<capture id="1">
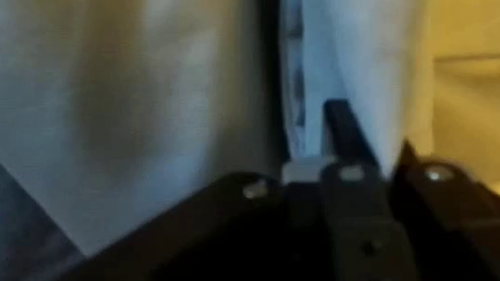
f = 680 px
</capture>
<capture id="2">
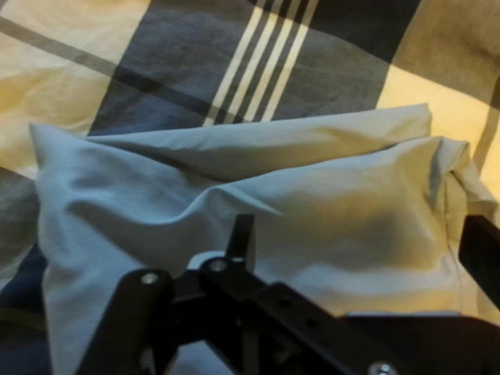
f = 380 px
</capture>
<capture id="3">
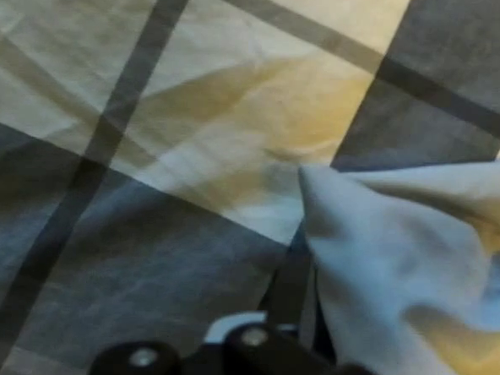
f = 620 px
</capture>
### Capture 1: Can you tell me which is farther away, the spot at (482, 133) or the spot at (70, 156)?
spot at (482, 133)

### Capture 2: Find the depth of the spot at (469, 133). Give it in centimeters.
25

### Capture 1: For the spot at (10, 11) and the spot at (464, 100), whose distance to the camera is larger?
spot at (464, 100)

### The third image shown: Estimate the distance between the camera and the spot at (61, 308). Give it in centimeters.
24

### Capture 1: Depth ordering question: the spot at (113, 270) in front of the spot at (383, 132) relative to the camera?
yep

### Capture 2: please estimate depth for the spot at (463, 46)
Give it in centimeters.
25

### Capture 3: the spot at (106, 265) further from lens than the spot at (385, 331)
yep

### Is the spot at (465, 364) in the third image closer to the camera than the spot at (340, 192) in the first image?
nope

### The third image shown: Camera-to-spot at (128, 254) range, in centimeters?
25

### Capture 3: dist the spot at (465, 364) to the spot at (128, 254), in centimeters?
13

